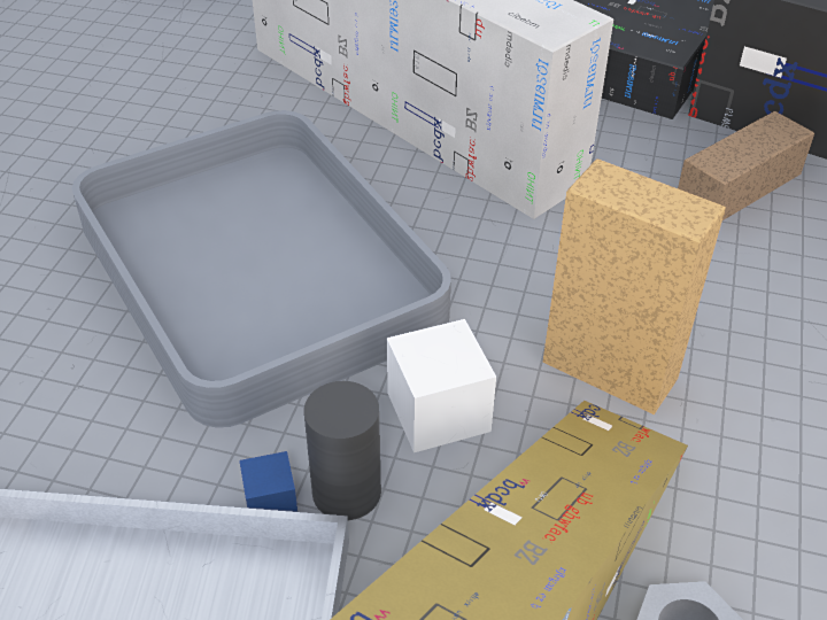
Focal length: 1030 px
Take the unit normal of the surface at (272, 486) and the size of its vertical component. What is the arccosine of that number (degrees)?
0
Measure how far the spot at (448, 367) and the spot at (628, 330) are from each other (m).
0.07
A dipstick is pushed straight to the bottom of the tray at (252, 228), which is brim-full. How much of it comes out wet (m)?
0.02
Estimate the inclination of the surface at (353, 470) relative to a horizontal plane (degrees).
90
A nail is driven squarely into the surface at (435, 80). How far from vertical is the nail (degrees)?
90
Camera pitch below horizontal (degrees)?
44
